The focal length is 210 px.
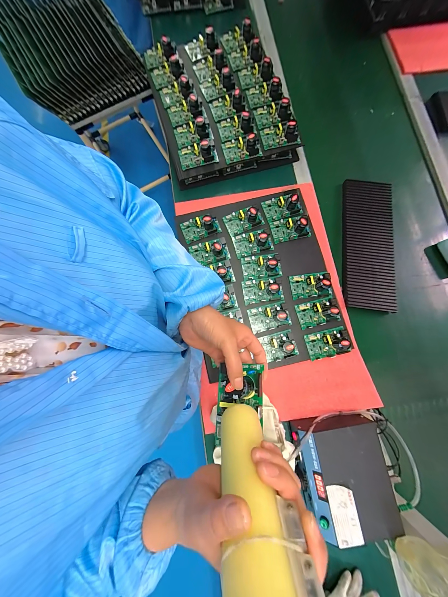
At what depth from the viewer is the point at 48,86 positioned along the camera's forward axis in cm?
72.2

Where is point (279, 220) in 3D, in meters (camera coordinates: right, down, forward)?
(0.164, -0.230, 0.612)

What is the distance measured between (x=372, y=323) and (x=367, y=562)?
1.818ft

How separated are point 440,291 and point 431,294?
0.032 meters

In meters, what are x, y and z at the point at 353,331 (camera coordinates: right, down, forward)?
(0.368, 0.093, 0.588)

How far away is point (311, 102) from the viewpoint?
91.9 centimetres

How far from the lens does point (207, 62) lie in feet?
2.132

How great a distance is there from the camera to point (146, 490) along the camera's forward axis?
0.234m

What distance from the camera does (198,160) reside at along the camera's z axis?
0.599 m

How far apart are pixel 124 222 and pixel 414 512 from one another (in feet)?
2.510

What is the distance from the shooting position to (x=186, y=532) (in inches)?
6.94

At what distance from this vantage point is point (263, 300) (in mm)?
576

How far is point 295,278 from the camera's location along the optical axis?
1.913ft

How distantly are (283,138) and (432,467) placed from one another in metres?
0.946

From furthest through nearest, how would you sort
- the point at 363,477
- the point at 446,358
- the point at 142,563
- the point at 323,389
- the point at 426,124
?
the point at 426,124
the point at 446,358
the point at 323,389
the point at 363,477
the point at 142,563

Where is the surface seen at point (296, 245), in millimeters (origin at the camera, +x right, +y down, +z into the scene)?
(212, -154, 606)

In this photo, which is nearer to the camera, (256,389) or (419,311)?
(256,389)

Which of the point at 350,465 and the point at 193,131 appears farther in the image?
the point at 193,131

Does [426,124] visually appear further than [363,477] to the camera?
Yes

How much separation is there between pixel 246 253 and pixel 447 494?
0.760 m

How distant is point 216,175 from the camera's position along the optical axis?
0.659 meters

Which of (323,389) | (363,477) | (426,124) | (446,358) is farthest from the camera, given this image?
(426,124)

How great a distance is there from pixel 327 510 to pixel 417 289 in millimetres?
605
